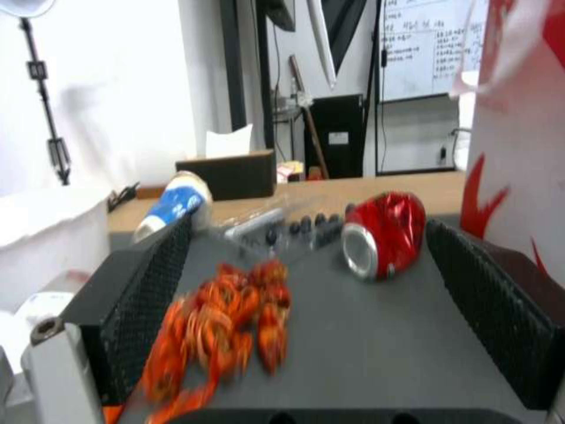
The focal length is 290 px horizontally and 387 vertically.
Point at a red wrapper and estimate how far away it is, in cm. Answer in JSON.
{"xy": [383, 228], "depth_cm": 35.9}
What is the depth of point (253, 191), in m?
0.67
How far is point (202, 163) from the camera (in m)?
0.66
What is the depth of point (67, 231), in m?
0.33
